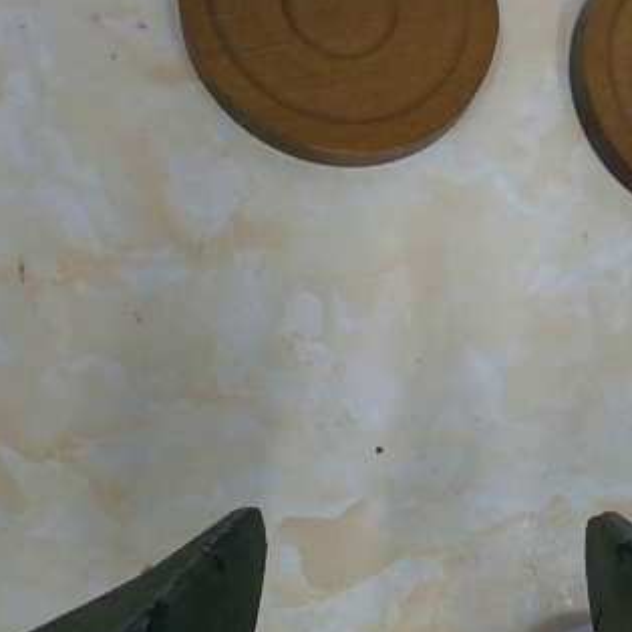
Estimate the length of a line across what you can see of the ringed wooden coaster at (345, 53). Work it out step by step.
Actual size ≈ 10.2 cm
Opposite edges: (192, 56), (492, 56)
Size in pixels = 492 − 192 = 300 px
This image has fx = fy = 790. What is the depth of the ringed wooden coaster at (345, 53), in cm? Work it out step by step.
Depth = focal length × actual size ÷ size in pixels = 790 × 10.2 ÷ 300 = 26.9 cm
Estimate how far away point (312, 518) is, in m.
0.263
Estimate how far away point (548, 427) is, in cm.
28.2
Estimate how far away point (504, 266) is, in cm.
28.3
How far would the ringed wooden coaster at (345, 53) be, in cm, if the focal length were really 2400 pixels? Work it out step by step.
Depth = focal length × actual size ÷ size in pixels = 2400 × 10.2 ÷ 300 = 81.6 cm
